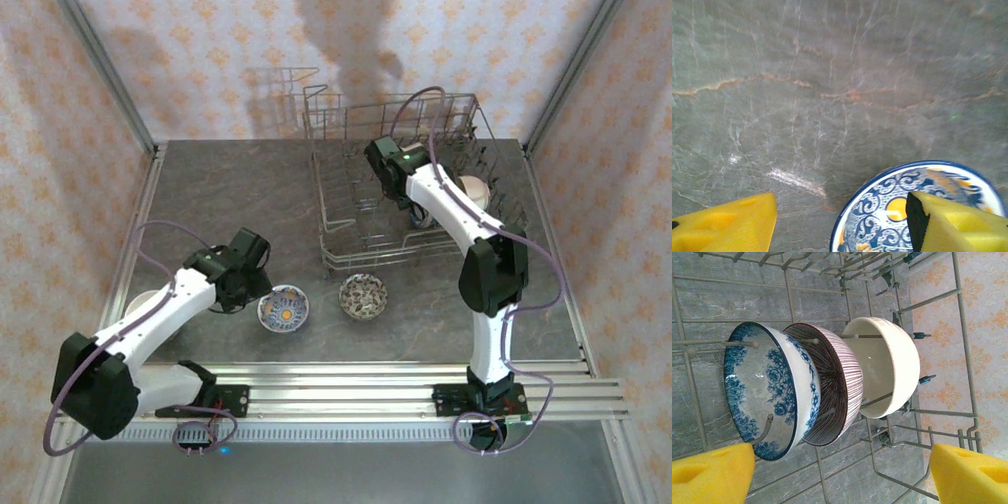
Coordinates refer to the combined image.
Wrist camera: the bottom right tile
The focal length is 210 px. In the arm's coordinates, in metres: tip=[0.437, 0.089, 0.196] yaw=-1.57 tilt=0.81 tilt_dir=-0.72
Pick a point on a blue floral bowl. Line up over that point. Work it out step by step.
Blue floral bowl: at (766, 388)
Going straight down, the gripper lands at: (793, 436)
Offset right in the picture ≈ 0.003 m
Offset up in the picture ≈ 0.038 m
Picture right, in the arm's axes = (cos(yaw), sin(yaw)) = (cos(-1.57), sin(-1.57)) = (0.001, -1.000)
Picture up, in the arm's axes = (-sin(yaw), cos(yaw)) = (1.000, 0.001)
Move = offset right × picture right + offset up × picture up = 0.003 × (0.001, -1.000) + 0.038 × (1.000, 0.001) = (0.038, -0.003) m
Target = tip + move = (0.437, 0.089) + (0.038, -0.003) = (0.475, 0.086) m
Length of the move = √(0.038² + (-0.003)²) = 0.038 m
Lined up before the move (within 0.02 m)? 0.038 ≥ 0.02, so no
